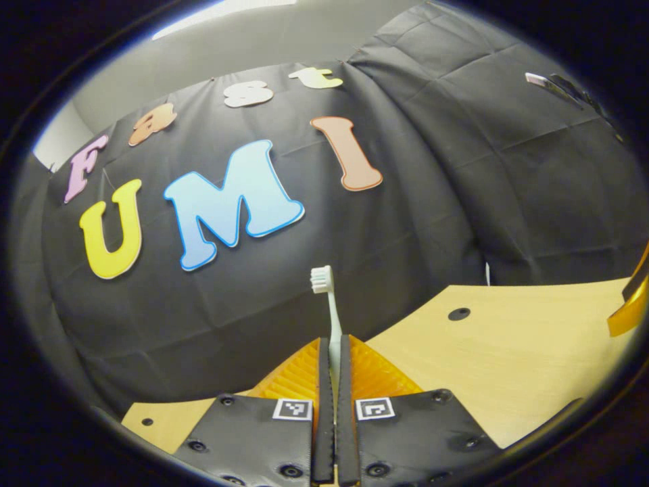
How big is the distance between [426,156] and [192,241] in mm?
879

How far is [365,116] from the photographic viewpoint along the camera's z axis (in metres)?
0.805

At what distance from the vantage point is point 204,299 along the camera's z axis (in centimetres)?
52.1

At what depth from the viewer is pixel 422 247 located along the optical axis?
2.275ft

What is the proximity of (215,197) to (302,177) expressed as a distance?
0.936 feet

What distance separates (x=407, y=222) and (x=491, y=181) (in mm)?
366

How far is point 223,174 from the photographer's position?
0.622m

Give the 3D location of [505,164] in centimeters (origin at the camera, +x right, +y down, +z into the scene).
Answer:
(59.9, -30.8, 48.4)

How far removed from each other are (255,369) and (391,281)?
0.516 m

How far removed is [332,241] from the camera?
635 millimetres

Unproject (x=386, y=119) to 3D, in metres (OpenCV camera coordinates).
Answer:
(0.256, -0.603, 0.751)

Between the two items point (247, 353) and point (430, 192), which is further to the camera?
point (430, 192)

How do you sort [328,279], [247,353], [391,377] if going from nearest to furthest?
[391,377] < [328,279] < [247,353]

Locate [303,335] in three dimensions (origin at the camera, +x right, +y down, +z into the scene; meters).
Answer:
(-0.060, 0.296, 0.559)

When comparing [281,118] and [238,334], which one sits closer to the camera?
[238,334]

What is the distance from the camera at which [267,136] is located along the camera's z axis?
2.242 ft

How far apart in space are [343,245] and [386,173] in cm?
35.7

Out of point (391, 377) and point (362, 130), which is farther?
point (362, 130)

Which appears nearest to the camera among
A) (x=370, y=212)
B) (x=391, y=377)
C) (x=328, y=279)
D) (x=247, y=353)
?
(x=391, y=377)

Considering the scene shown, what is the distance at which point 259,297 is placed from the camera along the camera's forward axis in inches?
21.93

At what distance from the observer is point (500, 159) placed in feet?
1.617

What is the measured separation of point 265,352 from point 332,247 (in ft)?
1.320

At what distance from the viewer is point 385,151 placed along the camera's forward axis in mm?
750
